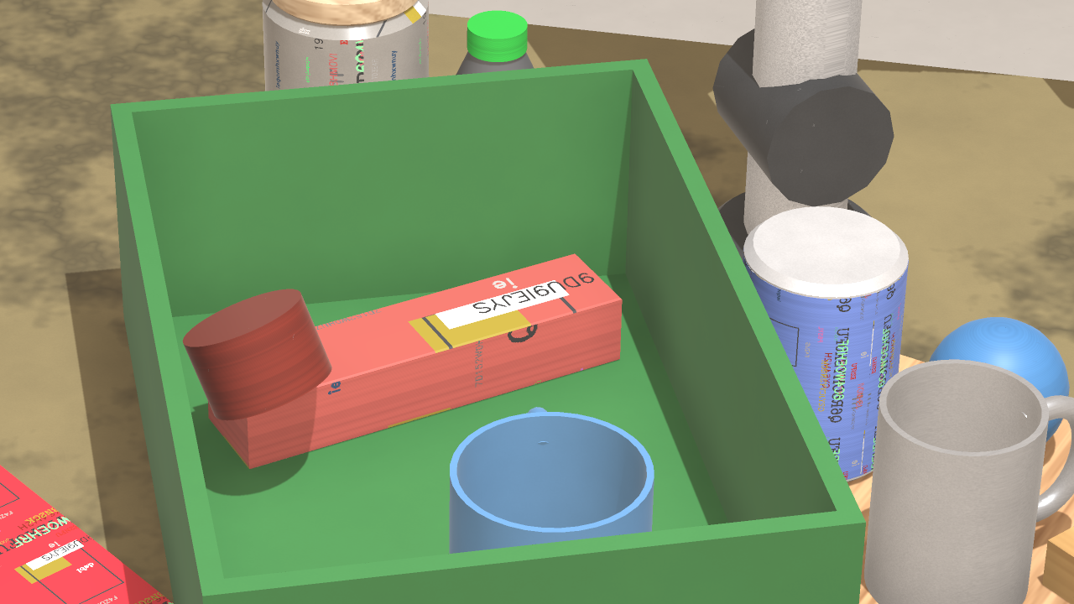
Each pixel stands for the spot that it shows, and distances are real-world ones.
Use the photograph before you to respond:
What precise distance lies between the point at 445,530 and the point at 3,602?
0.202m

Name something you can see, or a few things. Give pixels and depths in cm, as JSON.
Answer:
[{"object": "cylinder", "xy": [258, 355], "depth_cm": 144.1}]

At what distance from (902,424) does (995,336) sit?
8.5 cm

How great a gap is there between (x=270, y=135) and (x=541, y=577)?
37.5 cm

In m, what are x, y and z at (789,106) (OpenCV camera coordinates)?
(0.119, -0.092, 1.550)

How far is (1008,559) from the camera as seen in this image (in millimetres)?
1408

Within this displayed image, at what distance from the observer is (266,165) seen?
1576mm

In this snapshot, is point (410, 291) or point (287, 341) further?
point (410, 291)

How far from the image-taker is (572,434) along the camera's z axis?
139.4 centimetres

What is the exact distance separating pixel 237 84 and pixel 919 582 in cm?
57.5

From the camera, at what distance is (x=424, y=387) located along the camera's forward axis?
60.35 inches

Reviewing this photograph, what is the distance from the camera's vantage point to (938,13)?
12.777ft

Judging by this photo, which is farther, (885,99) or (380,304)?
(885,99)

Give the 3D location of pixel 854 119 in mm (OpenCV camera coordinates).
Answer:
(151, -87, 1563)

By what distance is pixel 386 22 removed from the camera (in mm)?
1627

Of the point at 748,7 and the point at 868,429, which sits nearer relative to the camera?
the point at 868,429

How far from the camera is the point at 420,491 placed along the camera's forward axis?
1.494 metres

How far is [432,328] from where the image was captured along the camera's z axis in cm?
154.2
